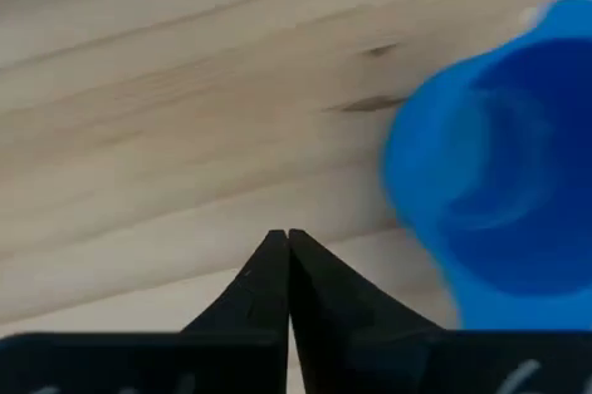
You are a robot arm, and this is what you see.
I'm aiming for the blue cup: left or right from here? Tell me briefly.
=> I'm going with right.
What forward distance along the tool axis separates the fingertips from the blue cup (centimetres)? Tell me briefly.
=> 6cm in the pointing direction.
